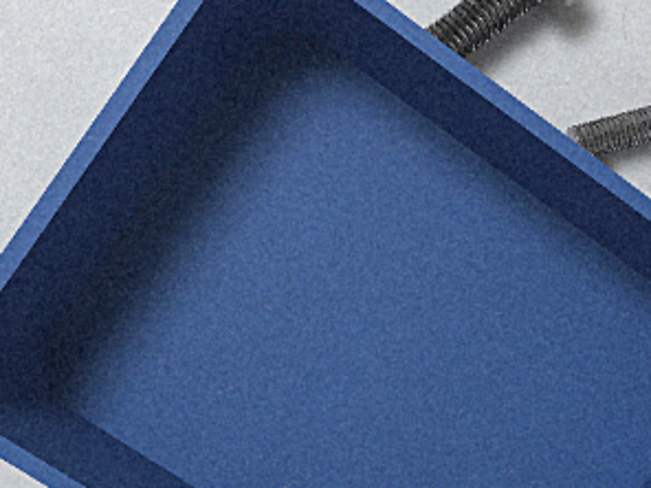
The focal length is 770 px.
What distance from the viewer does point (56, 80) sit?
0.37 meters

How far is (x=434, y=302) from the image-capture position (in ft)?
1.13

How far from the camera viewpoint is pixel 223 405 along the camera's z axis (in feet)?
1.13

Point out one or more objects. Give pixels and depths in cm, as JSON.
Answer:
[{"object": "bin", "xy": [366, 315], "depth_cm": 34.5}]

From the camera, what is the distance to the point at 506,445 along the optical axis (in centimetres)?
33.6
